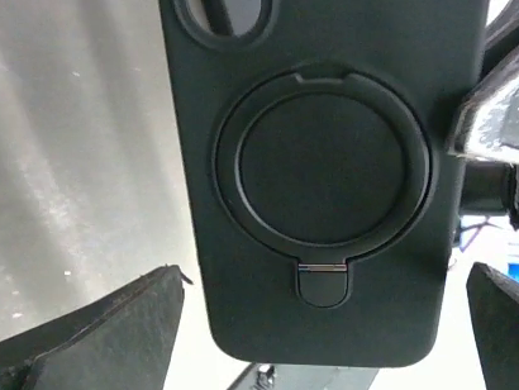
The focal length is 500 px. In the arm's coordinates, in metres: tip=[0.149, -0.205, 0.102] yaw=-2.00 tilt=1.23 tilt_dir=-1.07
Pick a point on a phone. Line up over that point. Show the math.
Phone: at (325, 28)
Where the gripper would land: (322, 277)
Error right in the picture ≈ -0.035 m
Error up in the picture ≈ 0.060 m
Picture right, in the arm's axes = (cos(yaw), sin(yaw)) = (cos(-2.00), sin(-2.00)) = (-0.416, -0.909)
Picture up, in the arm's axes = (-sin(yaw), cos(yaw)) = (0.909, -0.416)
Move = error right × picture right + error up × picture up = -0.035 × (-0.416, -0.909) + 0.060 × (0.909, -0.416) = (0.069, 0.007) m
Target = tip + move = (0.149, -0.205) + (0.069, 0.007) = (0.218, -0.198) m
Length of the move = √(0.069² + 0.007²) = 0.069 m
Lined up before moving (within 0.02 m)? 0.069 ≥ 0.02, so no
